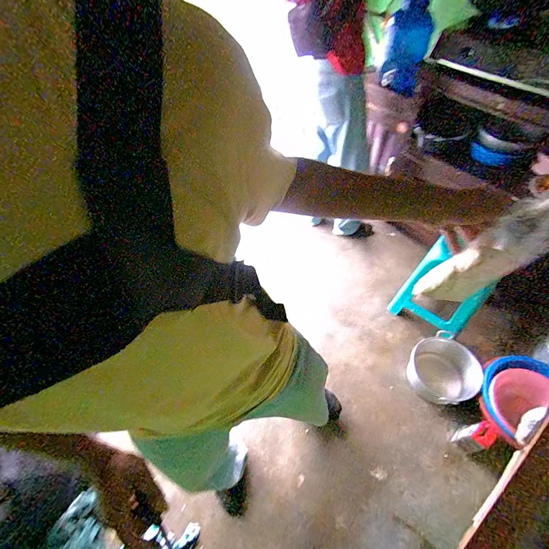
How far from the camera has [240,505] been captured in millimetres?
1090

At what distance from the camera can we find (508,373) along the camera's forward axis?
113.2cm

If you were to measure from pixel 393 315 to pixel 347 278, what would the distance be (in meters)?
0.315

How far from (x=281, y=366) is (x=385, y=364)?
3.200 ft

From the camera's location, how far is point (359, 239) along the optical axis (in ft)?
5.768

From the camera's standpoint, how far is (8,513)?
0.947 meters

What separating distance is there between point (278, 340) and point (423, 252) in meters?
1.504

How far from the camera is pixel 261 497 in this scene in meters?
1.100

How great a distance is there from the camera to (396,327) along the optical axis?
1.419m

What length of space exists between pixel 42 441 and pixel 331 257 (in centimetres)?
149.9

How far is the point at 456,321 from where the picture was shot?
1247 mm

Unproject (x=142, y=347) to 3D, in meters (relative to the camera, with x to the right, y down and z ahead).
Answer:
(-0.142, 0.078, 0.313)

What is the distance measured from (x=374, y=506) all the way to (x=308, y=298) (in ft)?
2.954

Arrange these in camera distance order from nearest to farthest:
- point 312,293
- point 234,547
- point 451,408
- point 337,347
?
point 234,547 < point 451,408 < point 337,347 < point 312,293

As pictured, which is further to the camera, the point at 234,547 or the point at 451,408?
the point at 451,408

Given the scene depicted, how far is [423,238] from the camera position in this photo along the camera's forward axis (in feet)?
5.604

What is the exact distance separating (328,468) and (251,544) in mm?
365

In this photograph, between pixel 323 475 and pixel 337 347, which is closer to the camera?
pixel 323 475

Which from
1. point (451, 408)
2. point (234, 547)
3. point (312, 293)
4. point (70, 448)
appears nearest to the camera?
point (70, 448)

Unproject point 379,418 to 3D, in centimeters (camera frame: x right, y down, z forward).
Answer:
(44.0, 60.1, 121.8)

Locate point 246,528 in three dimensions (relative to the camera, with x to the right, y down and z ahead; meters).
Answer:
(-0.101, 0.913, 1.050)

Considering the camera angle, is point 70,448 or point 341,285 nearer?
point 70,448

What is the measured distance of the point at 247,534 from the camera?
3.410 feet
